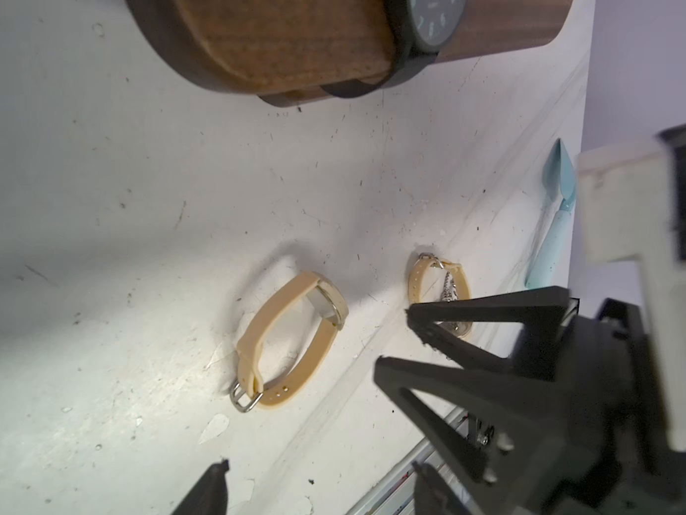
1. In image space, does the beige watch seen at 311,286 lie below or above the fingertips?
Above
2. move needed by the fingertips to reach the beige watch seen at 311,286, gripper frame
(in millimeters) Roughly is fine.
Left by 7 mm; up by 13 mm; forward by 93 mm
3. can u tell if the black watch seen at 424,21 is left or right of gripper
Right
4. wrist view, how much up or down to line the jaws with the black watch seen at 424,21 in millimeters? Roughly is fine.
Up by 112 mm
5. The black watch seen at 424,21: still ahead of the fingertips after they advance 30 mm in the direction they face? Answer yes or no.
Yes
